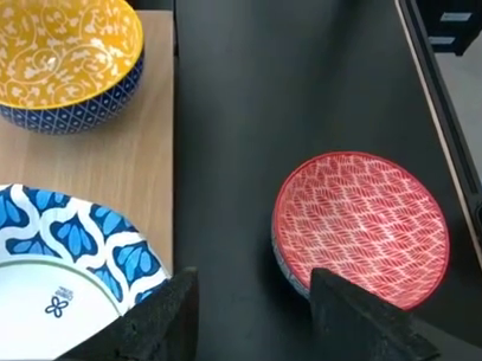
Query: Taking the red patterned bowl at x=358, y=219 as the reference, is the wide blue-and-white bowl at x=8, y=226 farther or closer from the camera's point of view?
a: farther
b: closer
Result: b: closer
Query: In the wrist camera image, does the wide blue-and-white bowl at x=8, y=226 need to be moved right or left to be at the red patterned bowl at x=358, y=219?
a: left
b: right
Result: b: right
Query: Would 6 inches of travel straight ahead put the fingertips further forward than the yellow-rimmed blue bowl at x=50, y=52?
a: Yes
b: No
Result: b: No
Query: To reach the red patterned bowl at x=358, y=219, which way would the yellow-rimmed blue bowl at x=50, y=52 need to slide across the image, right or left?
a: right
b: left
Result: a: right
